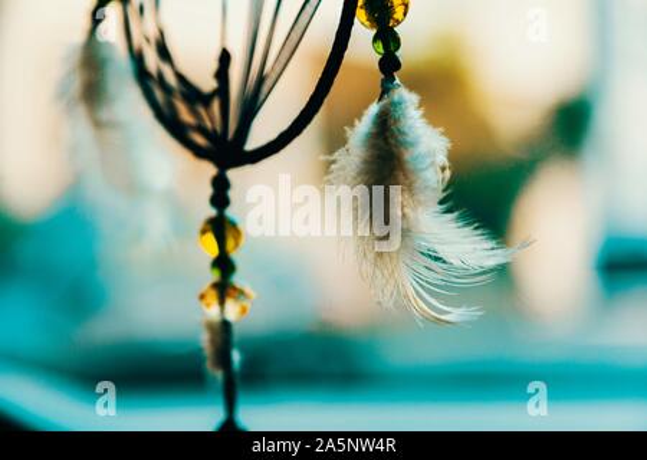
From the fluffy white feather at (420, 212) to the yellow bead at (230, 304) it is 4 centimeters.
